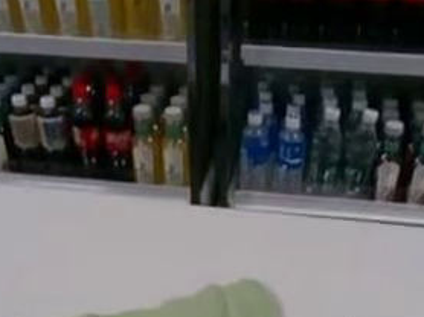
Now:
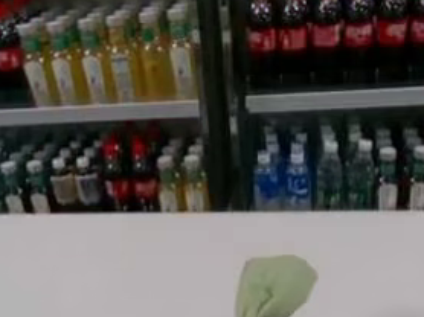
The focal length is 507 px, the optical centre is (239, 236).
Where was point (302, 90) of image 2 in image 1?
[307, 45]
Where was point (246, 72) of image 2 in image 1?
[244, 16]
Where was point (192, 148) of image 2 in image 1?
[175, 99]
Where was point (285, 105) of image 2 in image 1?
[286, 61]
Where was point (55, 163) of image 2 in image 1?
[16, 100]
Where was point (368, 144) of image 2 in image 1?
[373, 114]
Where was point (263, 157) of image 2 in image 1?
[254, 118]
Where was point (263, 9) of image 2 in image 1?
out of view
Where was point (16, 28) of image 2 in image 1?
out of view
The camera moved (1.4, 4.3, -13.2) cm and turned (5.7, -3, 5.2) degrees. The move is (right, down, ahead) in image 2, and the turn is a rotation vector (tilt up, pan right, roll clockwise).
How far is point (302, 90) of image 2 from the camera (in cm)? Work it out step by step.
Match in image 1: (307, 45)
Lens distortion: small
With the camera's turn undone = (307, 45) rotated by (-5.7, 3, -5.2) degrees = (317, 93)
Shift in x = 317 − 302 = 15 px
Pixels from centre = 317 − 239 = 78 px
Depth = (focal length × move right − pixels from centre × move ahead) / shift = (507 × 1.4 − 78 × (-13.2)) / 15 = (709.8 − (-1029.6)) / 15 = 1739.4 / 15 = 116.0 cm
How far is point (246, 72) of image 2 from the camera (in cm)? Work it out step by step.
Match in image 1: (244, 16)
Lens distortion: small
With the camera's turn undone = (244, 16) rotated by (-5.7, 3, -5.2) degrees = (253, 73)
Shift in x = 253 − 246 = 7 px, too small to triangulate
Estimated depth ≈ 115.5 cm
